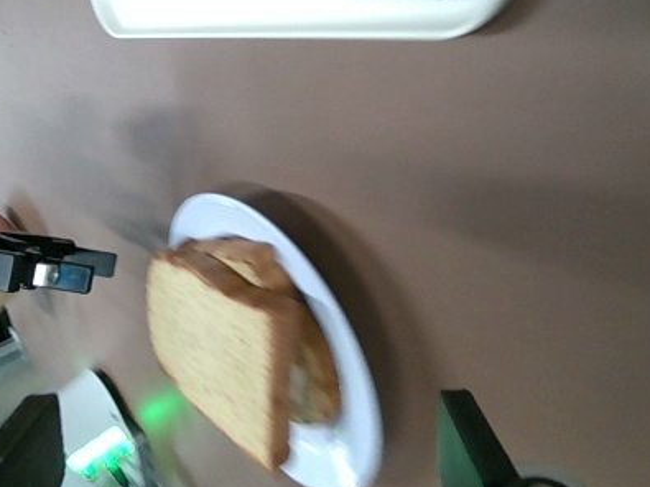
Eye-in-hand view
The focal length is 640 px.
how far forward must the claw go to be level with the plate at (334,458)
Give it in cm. Moving straight along its axis, the tool tip reaches the level of the plate at (334,458) after 24.0 centimeters.
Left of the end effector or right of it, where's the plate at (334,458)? Compared with the jaws, the plate at (334,458) is off to the right.
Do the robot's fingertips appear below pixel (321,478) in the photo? No.
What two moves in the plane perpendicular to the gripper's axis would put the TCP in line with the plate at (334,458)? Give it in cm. In the tool frame, pointing the fingers straight at the plate at (334,458) calls for a shift of 4.0 centimeters to the right and 16.1 centimeters down.
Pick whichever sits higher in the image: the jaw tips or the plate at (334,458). The jaw tips are higher in the image.
